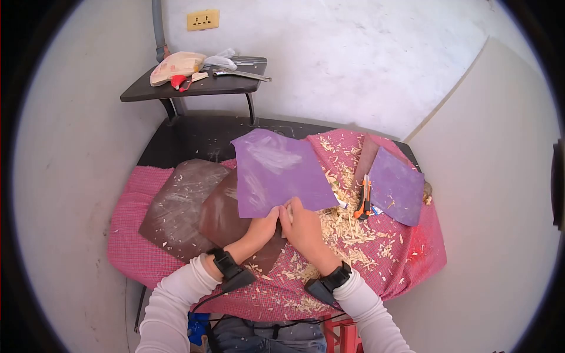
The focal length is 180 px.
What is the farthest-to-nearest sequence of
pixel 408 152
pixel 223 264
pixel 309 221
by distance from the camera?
1. pixel 408 152
2. pixel 309 221
3. pixel 223 264

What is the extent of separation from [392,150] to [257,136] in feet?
1.800

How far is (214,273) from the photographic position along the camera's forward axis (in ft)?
0.938

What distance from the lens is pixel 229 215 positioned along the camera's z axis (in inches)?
15.72

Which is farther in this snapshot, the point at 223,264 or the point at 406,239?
the point at 406,239

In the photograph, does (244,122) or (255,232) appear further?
(244,122)

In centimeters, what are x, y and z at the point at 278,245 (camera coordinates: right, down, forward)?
(-2.7, 13.5, 39.1)

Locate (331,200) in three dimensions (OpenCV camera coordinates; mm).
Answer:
(106, 41, 460)

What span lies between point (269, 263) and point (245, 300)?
0.337 feet

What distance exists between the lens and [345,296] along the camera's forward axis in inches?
11.67

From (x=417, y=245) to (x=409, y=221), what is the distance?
0.086 metres

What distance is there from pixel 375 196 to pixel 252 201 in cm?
37.2

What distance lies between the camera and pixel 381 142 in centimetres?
65.5

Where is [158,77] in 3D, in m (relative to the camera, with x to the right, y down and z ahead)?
(-0.304, -0.248, 0.278)

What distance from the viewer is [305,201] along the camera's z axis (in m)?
0.430

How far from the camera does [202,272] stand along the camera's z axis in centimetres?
27.5

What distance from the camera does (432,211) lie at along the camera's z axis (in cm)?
51.9

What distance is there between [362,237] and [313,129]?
41.4cm

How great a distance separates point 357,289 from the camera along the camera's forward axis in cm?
30.2

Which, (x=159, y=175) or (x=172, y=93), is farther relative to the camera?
(x=159, y=175)

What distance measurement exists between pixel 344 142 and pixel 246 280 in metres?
0.539

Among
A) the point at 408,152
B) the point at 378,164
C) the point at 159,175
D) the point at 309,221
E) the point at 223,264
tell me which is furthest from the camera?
the point at 408,152

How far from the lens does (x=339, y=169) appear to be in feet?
1.777
